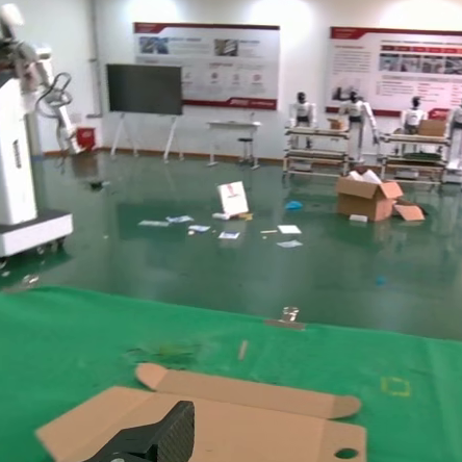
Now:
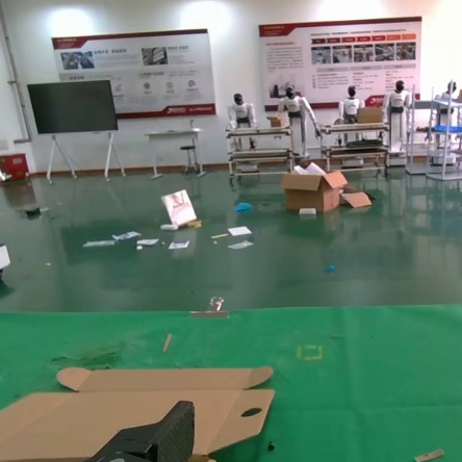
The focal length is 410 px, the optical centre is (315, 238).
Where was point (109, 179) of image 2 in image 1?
[168, 161]
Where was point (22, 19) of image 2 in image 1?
[110, 2]
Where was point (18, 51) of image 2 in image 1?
[102, 32]
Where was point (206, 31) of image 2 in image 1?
[278, 28]
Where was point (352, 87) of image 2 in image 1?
[416, 98]
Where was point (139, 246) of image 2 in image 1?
[191, 231]
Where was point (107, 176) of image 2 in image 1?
[166, 158]
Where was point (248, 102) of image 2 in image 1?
[310, 102]
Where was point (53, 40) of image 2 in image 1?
[135, 24]
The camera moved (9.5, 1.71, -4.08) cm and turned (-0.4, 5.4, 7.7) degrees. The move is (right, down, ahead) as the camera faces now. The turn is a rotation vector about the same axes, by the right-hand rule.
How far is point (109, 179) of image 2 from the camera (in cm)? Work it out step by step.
Same point in image 1: (168, 161)
Lens distortion: small
Corrected for the turn = (168, 161) rotated by (0.4, -5.4, -7.7) degrees = (113, 179)
Disparity in x = 113 - 109 = 4 px, too small to triangulate
Depth by eye ≈ 685.6 cm
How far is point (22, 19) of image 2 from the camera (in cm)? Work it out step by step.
Same point in image 1: (110, 2)
Lens distortion: too large to triangulate
Depth by eye ≈ 630.5 cm
